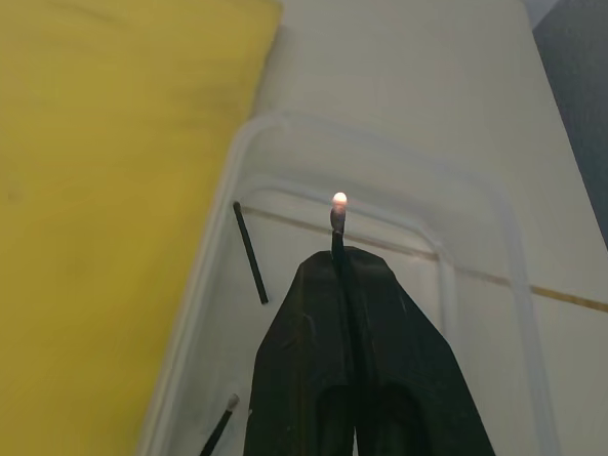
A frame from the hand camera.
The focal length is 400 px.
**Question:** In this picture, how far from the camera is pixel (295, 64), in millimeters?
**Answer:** 274 millimeters

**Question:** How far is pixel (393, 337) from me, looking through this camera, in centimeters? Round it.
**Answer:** 7 centimeters

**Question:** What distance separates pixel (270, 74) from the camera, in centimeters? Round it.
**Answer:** 26 centimeters

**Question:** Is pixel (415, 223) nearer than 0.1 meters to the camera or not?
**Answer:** Nope

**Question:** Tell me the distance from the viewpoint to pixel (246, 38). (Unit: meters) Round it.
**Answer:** 0.25 meters

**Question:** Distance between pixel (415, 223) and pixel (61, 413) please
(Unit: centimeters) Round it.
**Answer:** 18 centimeters

